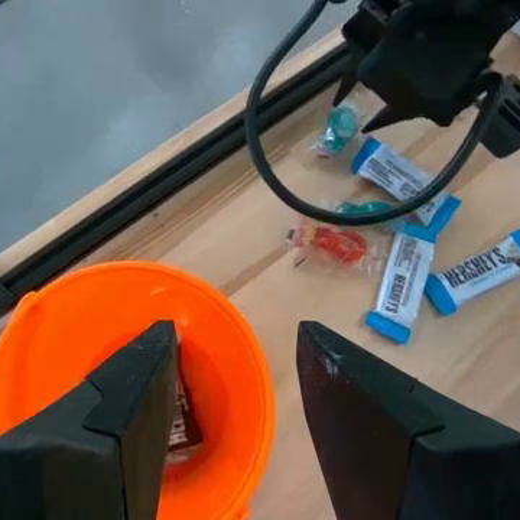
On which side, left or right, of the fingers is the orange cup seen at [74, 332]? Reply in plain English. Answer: For alignment with the orange cup seen at [74, 332], the direction of travel is left.
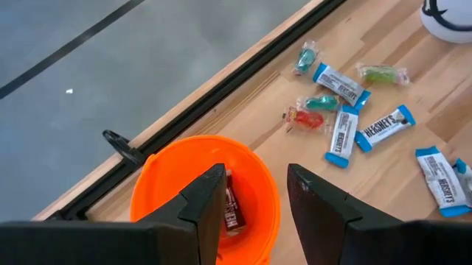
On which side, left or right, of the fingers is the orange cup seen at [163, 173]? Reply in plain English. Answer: For alignment with the orange cup seen at [163, 173], the direction of travel is left.
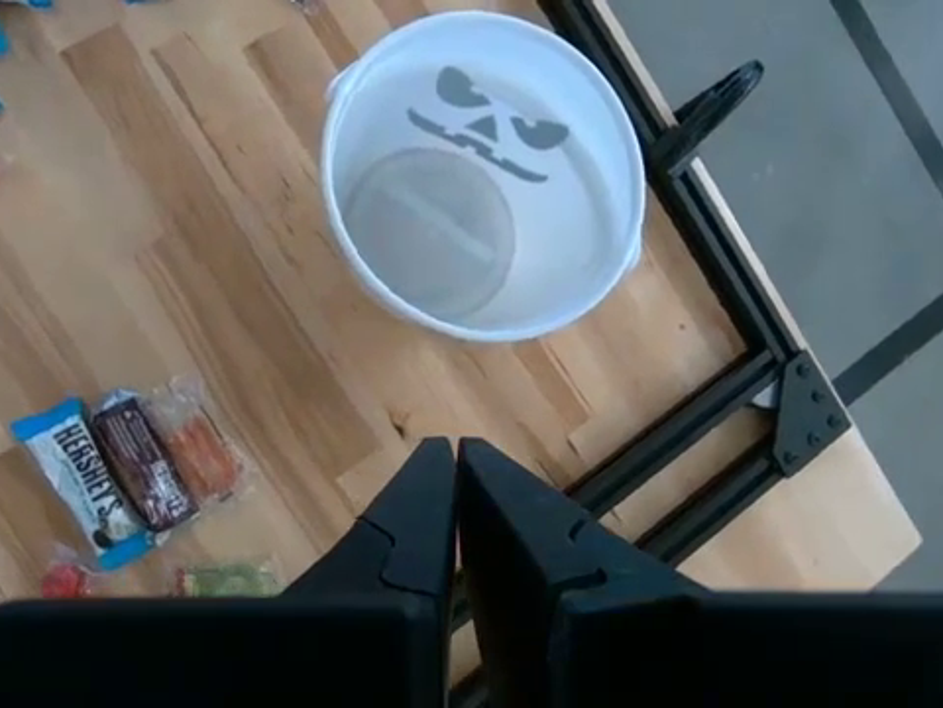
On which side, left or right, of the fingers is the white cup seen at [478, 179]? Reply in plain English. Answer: For alignment with the white cup seen at [478, 179], the direction of travel is right.
